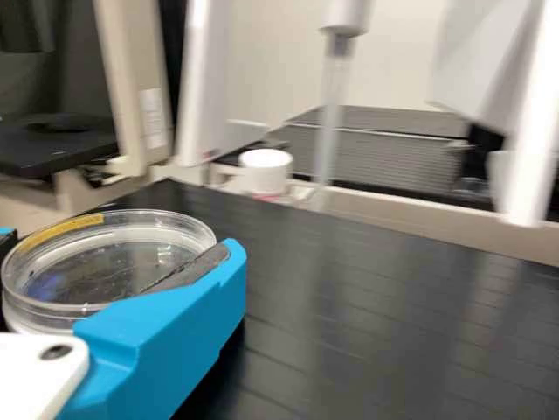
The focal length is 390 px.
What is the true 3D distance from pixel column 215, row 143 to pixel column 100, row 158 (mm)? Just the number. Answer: 108
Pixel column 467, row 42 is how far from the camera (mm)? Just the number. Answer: 403
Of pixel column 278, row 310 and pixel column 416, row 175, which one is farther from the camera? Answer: pixel column 416, row 175
